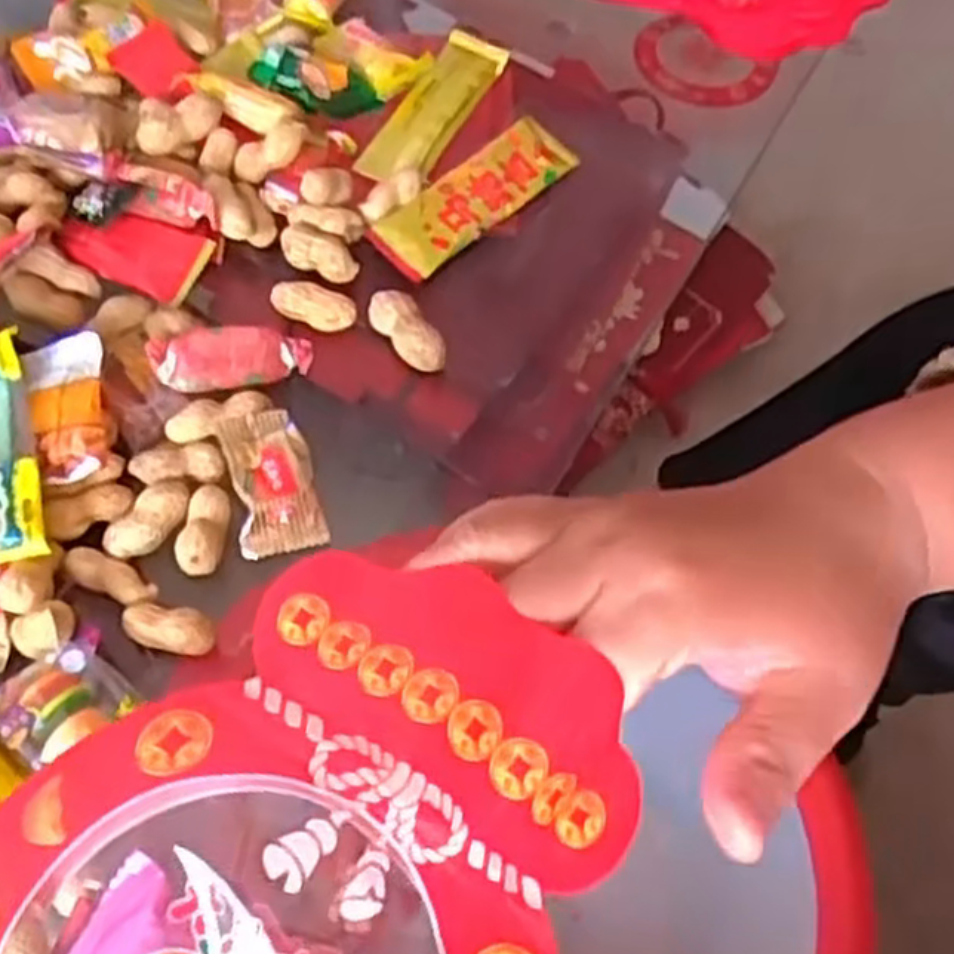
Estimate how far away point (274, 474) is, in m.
0.394
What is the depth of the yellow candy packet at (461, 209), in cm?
47.8
